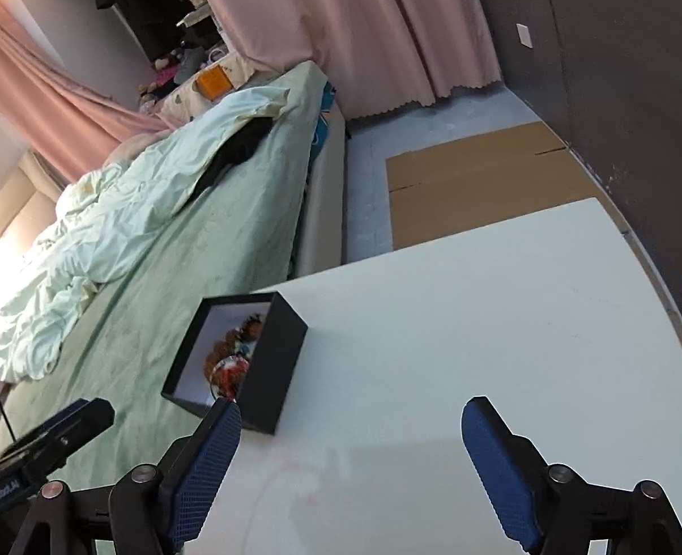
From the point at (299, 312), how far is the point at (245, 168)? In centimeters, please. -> I'd say 49.6 cm.
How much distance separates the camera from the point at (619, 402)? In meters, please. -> It's 0.169 m away.
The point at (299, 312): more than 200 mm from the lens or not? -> Yes.
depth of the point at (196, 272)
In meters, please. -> Somewhere near 0.523 m.
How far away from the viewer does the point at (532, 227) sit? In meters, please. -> The camera is 0.296 m from the point at (532, 227).
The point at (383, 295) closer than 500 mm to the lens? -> Yes.
